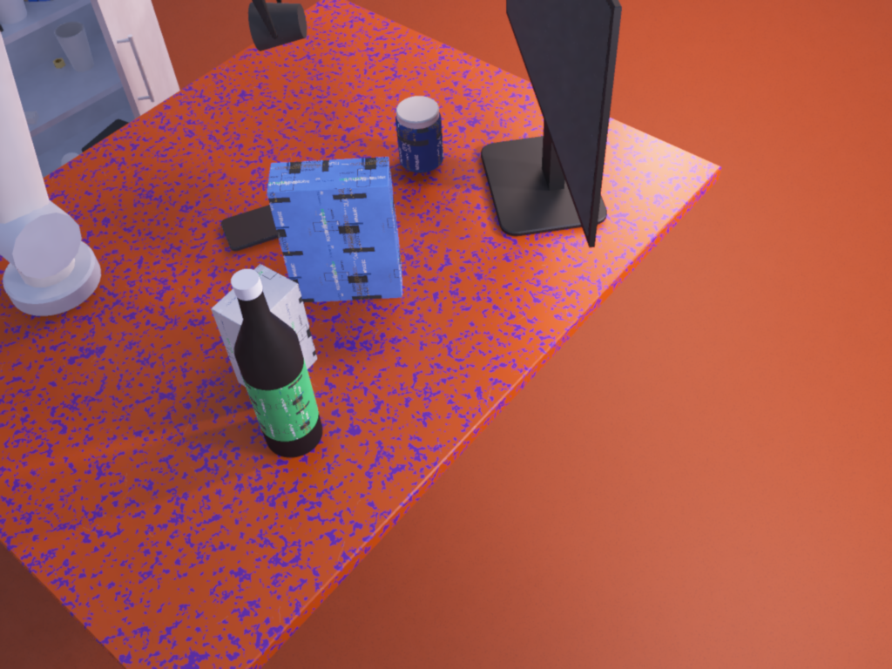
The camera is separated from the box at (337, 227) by 1.24 meters.
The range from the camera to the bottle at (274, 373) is 1.06 meters.
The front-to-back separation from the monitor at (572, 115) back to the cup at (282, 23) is 0.27 meters.
